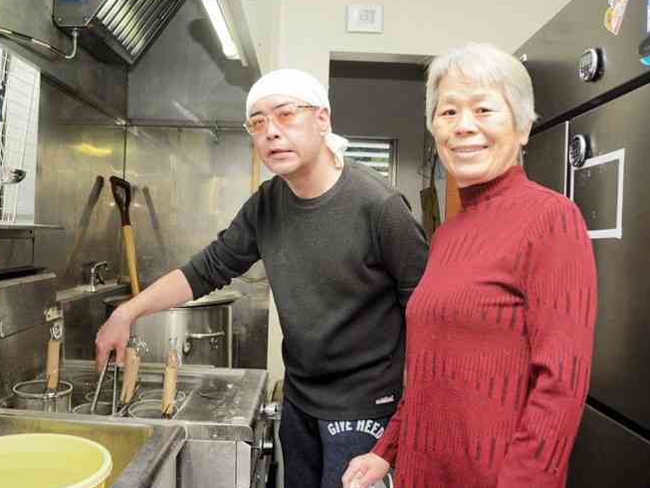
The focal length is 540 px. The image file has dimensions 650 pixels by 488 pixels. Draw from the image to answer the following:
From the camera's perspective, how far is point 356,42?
2475 millimetres

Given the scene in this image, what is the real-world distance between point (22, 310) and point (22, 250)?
247mm

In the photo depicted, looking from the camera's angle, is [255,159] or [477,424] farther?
[255,159]

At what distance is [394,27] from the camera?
2485 millimetres

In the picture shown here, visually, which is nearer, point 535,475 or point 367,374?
point 535,475

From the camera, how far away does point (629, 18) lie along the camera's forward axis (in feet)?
3.71

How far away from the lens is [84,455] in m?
0.94

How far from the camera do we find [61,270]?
5.92 ft

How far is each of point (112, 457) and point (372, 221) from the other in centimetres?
73

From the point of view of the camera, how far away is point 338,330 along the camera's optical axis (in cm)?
118

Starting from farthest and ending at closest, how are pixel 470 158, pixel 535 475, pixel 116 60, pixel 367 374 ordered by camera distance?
pixel 116 60 → pixel 367 374 → pixel 470 158 → pixel 535 475

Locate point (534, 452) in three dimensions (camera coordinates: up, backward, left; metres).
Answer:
(-0.26, -0.68, -0.26)

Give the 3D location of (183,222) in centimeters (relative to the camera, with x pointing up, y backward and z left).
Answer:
(10, -246, 65)

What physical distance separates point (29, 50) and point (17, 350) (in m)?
0.83

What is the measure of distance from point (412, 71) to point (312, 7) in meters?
1.86

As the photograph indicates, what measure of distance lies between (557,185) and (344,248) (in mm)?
661

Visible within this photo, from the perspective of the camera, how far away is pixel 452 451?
0.81 meters

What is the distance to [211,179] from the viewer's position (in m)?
2.45

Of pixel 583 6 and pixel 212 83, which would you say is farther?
pixel 212 83

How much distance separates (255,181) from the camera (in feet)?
7.98

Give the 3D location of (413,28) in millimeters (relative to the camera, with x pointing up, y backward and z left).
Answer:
(988, -2490, -405)

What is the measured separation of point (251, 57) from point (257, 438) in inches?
52.8

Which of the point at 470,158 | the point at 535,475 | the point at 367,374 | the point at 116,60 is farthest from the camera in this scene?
the point at 116,60
